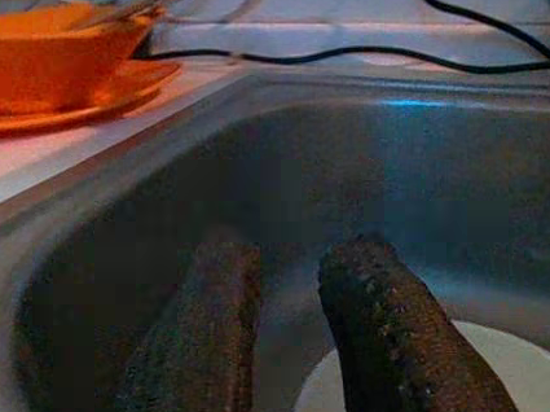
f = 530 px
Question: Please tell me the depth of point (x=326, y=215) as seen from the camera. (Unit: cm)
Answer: 41.7

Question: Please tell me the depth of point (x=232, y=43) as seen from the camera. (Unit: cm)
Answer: 51.2

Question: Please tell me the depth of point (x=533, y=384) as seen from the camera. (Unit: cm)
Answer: 29.5

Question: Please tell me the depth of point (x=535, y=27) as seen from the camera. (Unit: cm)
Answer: 41.8

